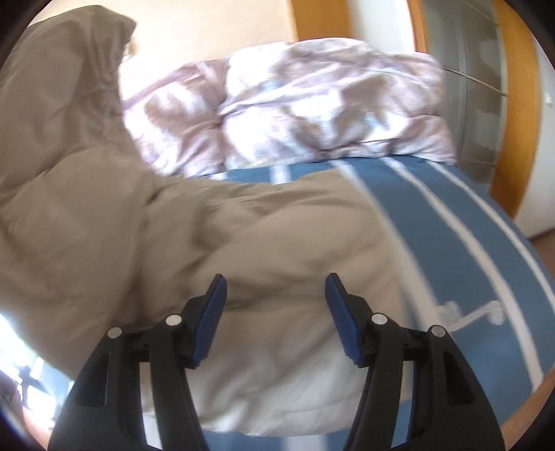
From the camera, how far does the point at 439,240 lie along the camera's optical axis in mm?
233

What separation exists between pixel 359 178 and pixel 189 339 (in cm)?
40.4

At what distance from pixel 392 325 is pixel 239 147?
1.514ft

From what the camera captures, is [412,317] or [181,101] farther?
[181,101]

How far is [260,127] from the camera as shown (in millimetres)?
427

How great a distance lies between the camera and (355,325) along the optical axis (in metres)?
0.07

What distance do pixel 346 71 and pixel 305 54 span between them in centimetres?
10.1

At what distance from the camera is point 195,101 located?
429 mm

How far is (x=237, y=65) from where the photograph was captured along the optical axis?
1.352 feet

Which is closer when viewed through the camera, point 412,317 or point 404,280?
point 412,317

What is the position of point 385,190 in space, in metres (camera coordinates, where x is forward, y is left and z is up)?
(0.346, -0.196, 0.063)

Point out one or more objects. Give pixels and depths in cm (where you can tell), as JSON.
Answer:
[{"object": "pale puffer jacket", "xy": [263, 249]}, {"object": "bed", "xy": [468, 222]}, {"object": "crumpled pale lilac quilt", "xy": [312, 114], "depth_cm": 40.7}]

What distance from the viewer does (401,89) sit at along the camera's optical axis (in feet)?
1.20

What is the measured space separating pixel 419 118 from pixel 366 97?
0.15 meters

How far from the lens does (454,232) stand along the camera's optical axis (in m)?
0.24

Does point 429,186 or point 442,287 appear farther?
point 429,186

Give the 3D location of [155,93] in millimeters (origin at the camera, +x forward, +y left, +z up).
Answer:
(429, 331, 364)

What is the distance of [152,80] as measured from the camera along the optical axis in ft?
1.56
